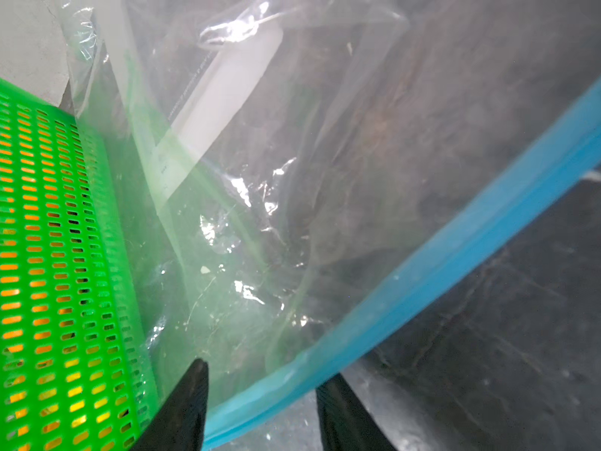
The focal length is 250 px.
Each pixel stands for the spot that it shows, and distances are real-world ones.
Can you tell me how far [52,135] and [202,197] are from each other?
0.15 metres

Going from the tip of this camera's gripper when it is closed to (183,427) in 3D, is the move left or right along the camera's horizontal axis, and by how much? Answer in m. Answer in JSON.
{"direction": "left", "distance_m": 0.018}

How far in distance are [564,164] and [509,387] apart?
0.203 ft

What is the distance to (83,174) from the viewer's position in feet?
0.62

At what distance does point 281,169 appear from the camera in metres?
0.12

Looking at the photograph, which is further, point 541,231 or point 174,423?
point 541,231

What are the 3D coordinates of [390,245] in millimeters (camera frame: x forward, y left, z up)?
(101, -33, -7)

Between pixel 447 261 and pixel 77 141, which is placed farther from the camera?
pixel 77 141

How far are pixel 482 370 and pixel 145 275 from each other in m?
0.21

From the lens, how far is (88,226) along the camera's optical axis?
0.569 ft

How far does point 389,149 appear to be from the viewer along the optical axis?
0.331ft

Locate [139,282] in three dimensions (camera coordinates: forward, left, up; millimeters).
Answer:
(193, 135, -45)

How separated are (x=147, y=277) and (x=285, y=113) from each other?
16.0 centimetres

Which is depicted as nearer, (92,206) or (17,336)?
(17,336)

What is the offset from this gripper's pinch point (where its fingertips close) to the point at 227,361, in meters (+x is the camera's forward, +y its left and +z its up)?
(0.045, 0.029, -0.022)

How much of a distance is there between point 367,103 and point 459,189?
45 mm

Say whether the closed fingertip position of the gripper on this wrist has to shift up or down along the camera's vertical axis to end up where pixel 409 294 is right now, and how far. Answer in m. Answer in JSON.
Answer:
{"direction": "up", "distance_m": 0.028}

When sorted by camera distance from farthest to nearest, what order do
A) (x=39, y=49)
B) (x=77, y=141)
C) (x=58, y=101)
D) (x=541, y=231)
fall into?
(x=58, y=101) → (x=39, y=49) → (x=77, y=141) → (x=541, y=231)

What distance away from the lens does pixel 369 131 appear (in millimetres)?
104

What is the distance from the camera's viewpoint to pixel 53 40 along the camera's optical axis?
0.943ft

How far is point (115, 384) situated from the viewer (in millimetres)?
144

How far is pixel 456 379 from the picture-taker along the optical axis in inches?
3.58

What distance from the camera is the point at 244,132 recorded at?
135 mm

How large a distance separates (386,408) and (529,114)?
0.334 ft

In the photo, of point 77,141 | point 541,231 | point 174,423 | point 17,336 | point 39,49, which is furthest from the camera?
point 39,49

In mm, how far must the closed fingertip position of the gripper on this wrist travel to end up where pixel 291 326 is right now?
28

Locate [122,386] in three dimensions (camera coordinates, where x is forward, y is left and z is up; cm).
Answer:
(14.8, 11.6, -9.8)
